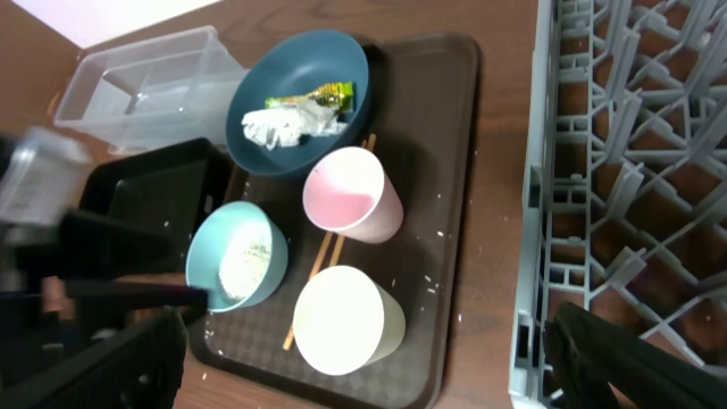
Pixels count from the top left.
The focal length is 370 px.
quick depth q: does the light-blue bowl at [239, 214] need to go farther from the cam or closer to the cam to get to the white cup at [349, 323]?

Closer.

Do the jaws appear to the right of the light-blue bowl at [239, 214]?

Yes.

With the light-blue bowl at [239, 214] as the goal, is the required motion of the white cup to the left or to the right in the image?

Left.

In the picture, do the jaws of the gripper sit to the left or to the right of the white tissue?

Right.

Would 80 cm of travel straight ahead put the fingertips further forward than the white tissue?

Yes.

